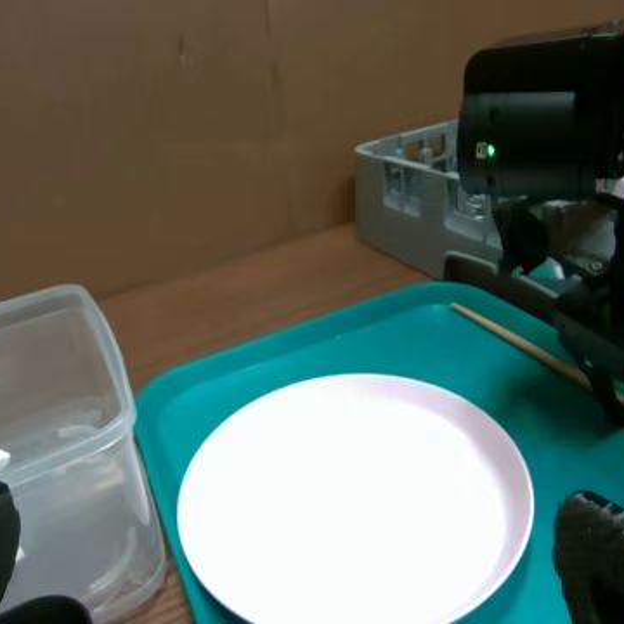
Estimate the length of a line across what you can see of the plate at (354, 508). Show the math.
Actual size ≈ 18.5 cm
Opposite edges: (179, 499), (533, 499)
Apparent size = 533 - 179 = 354 px
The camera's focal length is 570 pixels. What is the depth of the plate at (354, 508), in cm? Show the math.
Distance from the camera = focal length · actual size / apparent size = 570 · 18.5 / 354 = 29.8 cm
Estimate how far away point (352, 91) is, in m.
0.64
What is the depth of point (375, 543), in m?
0.29
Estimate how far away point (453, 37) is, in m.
0.67
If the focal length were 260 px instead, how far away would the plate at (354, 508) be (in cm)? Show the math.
Distance from the camera = focal length · actual size / apparent size = 260 · 18.5 / 354 = 13.6 cm
